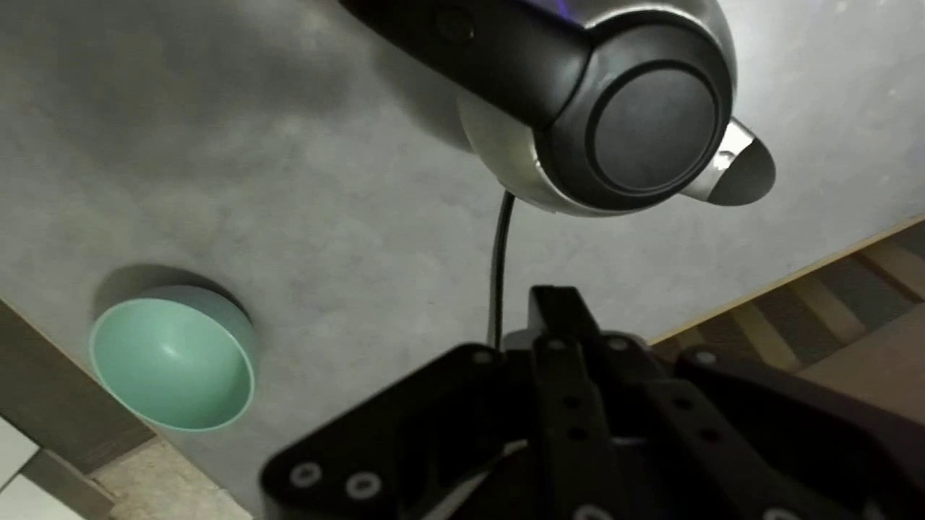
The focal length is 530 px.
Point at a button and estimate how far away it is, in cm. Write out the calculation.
Position in the image: (464, 31)
Endpoints: (436, 25), (473, 25)
Apparent span = 473 − 436 = 37 px
Physical span ≈ 1.5 cm
Depth = focal length × physical span / apparent span = 530 × 1.5 / 37 = 21.5 cm
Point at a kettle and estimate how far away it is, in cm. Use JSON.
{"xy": [595, 78], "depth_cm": 20.7}
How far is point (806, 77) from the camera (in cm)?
41.5
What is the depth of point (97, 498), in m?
1.711
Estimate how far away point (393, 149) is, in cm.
45.5
